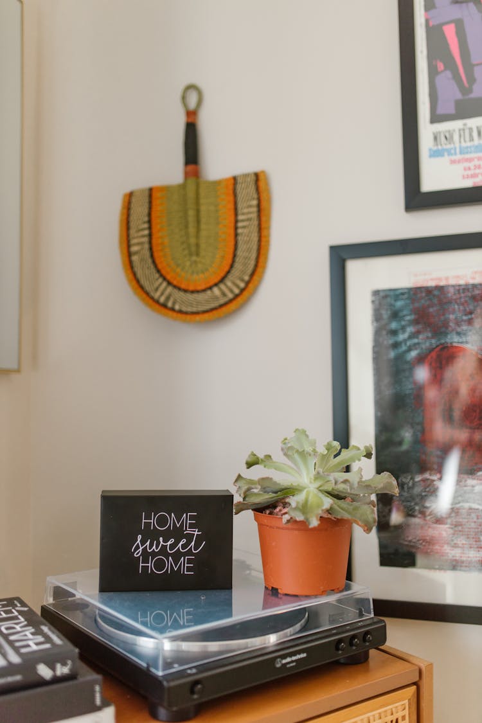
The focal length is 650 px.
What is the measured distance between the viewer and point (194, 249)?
1.14 meters

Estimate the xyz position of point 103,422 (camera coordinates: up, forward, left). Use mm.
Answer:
(-115, 1218, 258)

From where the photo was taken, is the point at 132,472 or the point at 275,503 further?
the point at 132,472

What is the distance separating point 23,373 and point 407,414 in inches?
28.2

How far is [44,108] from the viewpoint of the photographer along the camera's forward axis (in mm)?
1282

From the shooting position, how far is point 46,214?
1.28m

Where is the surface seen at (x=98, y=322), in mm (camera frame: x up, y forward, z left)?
(74, 1235, 273)

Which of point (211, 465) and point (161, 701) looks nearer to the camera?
point (161, 701)

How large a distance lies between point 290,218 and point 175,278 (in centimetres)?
23

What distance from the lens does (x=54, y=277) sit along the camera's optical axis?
1.27 meters

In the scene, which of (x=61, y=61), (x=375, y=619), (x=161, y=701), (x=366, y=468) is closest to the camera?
(x=161, y=701)

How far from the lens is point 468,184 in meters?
1.01

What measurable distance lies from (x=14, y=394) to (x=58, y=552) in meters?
0.31

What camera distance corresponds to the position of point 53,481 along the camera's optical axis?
1.23m

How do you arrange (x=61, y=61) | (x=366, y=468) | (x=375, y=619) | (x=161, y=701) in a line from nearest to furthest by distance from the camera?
(x=161, y=701), (x=375, y=619), (x=366, y=468), (x=61, y=61)

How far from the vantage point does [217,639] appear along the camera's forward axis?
69 centimetres

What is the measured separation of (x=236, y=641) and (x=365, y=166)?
76 cm

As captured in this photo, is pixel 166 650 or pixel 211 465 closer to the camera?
pixel 166 650

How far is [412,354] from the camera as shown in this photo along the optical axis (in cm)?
102

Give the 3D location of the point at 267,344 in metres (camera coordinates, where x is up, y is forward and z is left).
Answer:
(0.03, 1.12, -0.04)

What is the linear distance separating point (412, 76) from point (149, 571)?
2.78 ft

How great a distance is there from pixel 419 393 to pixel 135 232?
582 millimetres

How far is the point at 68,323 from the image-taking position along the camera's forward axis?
125 cm
